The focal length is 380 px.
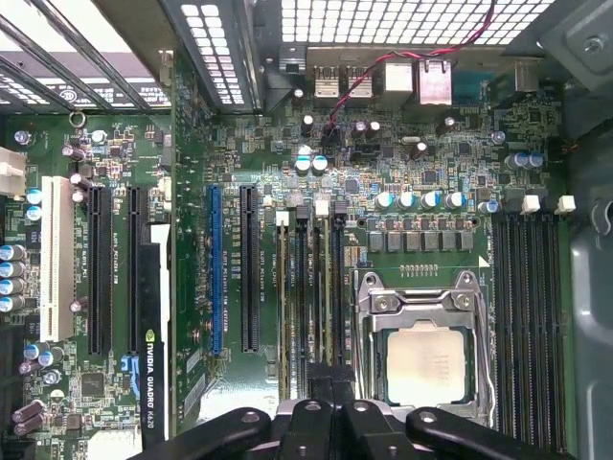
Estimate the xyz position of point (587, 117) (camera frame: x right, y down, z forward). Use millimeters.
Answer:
(154, -64, 204)

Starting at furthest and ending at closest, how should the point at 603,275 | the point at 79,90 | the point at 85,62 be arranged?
the point at 603,275, the point at 79,90, the point at 85,62

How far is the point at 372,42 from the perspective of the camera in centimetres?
18.4

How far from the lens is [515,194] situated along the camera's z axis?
21.3cm

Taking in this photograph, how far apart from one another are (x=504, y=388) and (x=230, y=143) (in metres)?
0.209

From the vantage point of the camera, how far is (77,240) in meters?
0.209

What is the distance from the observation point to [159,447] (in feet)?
0.292

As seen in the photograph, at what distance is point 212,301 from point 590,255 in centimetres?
21.3

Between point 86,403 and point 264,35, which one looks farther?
point 86,403

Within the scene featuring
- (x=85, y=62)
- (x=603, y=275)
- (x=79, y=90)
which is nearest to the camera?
(x=85, y=62)

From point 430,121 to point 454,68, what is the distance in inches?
1.16

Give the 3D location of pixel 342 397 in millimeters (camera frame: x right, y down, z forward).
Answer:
(13, 55, 129)

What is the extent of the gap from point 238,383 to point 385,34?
19.4cm

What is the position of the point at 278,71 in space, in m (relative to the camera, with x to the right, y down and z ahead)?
(-0.014, -0.088, 0.202)

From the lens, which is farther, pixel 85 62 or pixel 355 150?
pixel 355 150

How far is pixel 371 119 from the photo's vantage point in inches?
8.63

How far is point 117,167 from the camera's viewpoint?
212 mm

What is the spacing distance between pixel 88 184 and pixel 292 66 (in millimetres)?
127

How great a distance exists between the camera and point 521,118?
224 millimetres

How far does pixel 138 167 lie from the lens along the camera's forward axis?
21.3 centimetres

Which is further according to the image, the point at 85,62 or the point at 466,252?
the point at 466,252

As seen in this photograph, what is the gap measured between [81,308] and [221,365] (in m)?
0.080

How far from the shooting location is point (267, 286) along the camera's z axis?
21.3 cm
